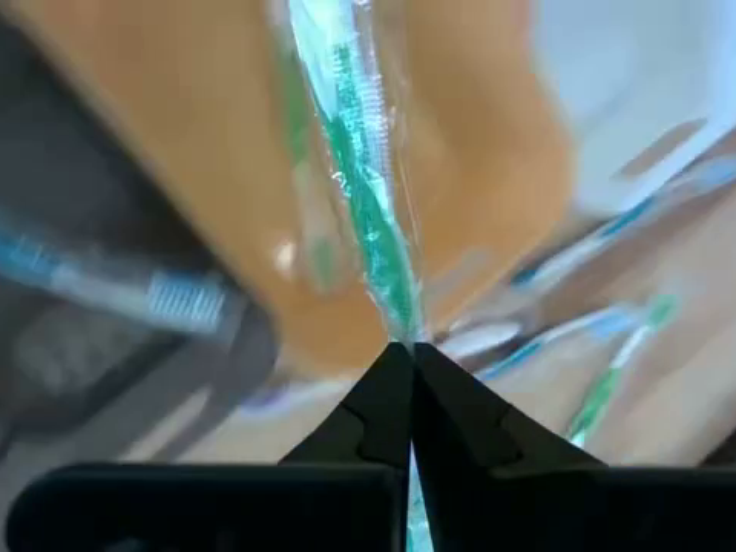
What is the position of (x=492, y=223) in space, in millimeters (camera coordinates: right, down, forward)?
(54, -23, 218)

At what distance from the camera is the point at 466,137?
8.86 inches

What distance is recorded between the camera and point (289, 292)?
0.251m

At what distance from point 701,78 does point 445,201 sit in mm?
145

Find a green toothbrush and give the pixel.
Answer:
(362, 207)

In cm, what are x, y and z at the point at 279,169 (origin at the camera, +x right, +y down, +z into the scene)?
(-4.2, -5.1, 24.0)

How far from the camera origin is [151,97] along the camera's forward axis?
0.215 metres

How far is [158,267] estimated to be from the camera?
230 millimetres

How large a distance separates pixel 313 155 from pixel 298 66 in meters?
0.041

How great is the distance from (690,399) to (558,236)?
19.4 cm

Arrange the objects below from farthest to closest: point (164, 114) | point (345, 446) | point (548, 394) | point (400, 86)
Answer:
point (548, 394) → point (400, 86) → point (164, 114) → point (345, 446)

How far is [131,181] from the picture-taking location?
21.9 cm

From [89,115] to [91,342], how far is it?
0.329 feet

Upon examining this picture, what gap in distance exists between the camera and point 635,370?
0.357 metres

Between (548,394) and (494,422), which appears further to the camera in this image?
(548,394)

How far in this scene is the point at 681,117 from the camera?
0.872 feet

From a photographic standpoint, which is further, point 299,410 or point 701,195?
point 701,195

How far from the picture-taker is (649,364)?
361 millimetres
